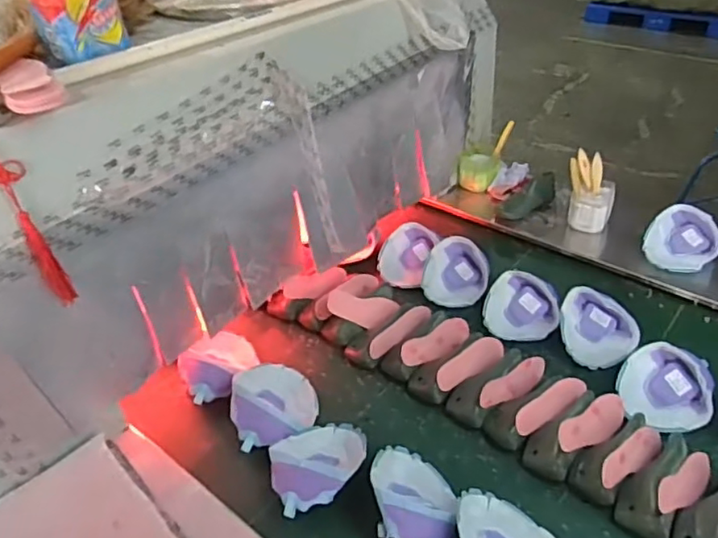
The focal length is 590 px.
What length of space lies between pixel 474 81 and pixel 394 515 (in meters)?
0.979

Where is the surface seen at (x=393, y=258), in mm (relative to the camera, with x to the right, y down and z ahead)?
(71, -22, 1203)

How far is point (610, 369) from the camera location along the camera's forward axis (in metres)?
0.946

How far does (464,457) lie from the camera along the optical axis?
0.845 m

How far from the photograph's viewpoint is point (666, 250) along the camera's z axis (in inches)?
45.08

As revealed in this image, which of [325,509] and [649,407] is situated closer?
[325,509]

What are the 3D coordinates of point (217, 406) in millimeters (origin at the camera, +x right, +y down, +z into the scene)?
(-221, 216, 949)

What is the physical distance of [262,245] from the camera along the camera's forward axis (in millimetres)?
982

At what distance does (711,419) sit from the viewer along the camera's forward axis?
847mm

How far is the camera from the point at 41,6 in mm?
721

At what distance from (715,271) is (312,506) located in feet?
2.916

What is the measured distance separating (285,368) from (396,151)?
0.491 meters

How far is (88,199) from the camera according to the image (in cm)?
73.6

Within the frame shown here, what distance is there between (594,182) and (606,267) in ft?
0.604

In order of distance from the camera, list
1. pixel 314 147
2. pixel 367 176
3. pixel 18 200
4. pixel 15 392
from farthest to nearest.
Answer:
pixel 367 176
pixel 314 147
pixel 15 392
pixel 18 200

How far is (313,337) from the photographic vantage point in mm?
1085

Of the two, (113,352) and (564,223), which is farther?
(564,223)

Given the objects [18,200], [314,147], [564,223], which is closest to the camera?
[18,200]

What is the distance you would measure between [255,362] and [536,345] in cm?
48.3

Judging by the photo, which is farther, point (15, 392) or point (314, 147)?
point (314, 147)

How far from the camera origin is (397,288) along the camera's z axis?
116.7 cm

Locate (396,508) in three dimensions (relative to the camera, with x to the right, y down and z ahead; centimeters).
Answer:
(4.5, 28.4, 70.0)

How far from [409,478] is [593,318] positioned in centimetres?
45.5
